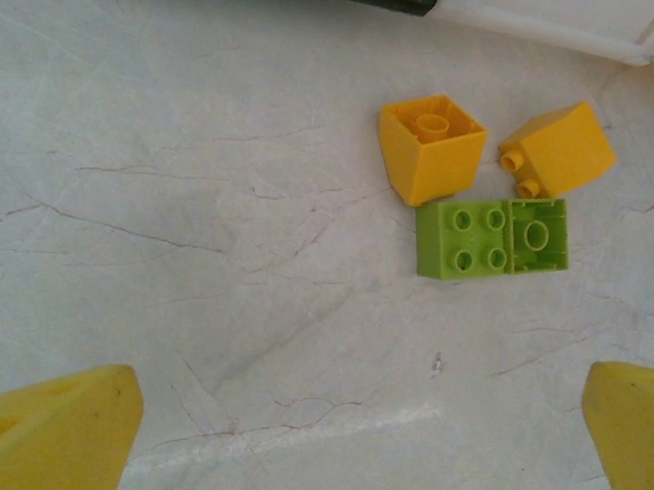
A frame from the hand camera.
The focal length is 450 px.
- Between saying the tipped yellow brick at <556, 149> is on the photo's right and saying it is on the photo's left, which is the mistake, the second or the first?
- the second
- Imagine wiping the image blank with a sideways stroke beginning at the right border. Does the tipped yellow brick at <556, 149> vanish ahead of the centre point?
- yes
